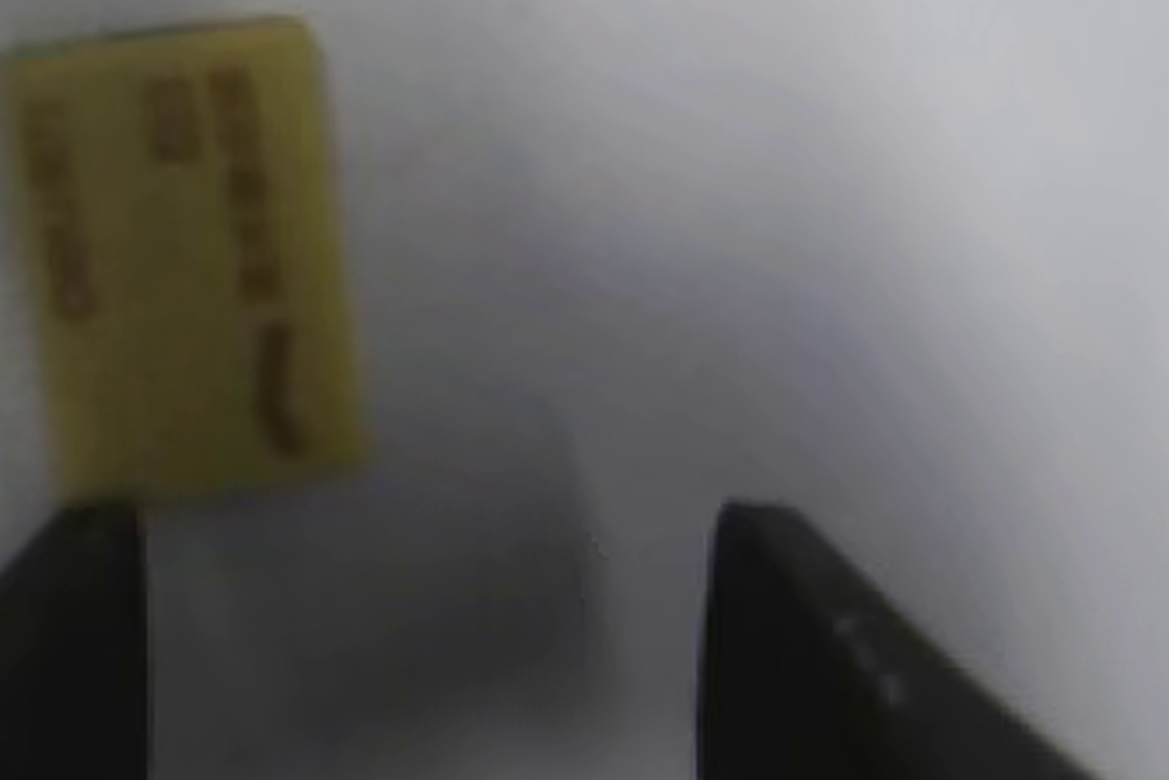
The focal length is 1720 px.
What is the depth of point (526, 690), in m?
0.129
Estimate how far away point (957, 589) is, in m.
0.136
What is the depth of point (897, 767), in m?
0.083
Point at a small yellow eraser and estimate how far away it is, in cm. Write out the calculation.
Location: (169, 155)
Edges: (152, 33), (218, 490)
Size in pixels = √((218 − 152)² + (490 − 33)²) = 462 px
True size ≈ 3.2 cm
Depth = focal length × true size / size in pixels = 1720 × 3.2 / 462 = 11.9 cm
